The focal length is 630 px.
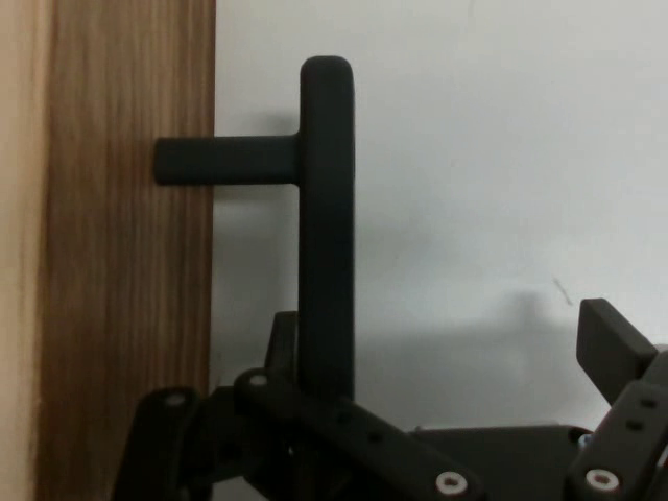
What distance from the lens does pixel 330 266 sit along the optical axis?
0.156 meters

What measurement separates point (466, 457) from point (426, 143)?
0.461 ft

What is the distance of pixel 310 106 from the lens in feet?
0.536

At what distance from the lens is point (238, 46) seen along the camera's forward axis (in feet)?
0.796

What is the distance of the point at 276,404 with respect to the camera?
0.123 metres

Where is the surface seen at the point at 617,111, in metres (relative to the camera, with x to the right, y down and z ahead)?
(0.097, -0.048, 0.220)

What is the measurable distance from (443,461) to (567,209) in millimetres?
144

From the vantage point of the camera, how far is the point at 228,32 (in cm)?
24.4

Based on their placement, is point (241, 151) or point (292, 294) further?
point (292, 294)

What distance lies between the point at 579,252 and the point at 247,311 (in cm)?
11.8

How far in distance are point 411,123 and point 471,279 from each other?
6.0 cm

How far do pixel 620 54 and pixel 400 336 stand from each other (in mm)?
125

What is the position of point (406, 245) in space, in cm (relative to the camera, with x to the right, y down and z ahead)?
(2.6, -0.1, 22.6)

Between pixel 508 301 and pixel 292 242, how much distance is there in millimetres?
79

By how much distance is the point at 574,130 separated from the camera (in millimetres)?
221

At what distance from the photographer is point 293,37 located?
240 millimetres

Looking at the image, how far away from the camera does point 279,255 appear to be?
230 millimetres

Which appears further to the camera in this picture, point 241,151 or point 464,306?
point 464,306

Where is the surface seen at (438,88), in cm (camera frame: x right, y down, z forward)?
(3.8, -5.9, 23.0)

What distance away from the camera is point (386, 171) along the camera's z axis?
0.754 ft
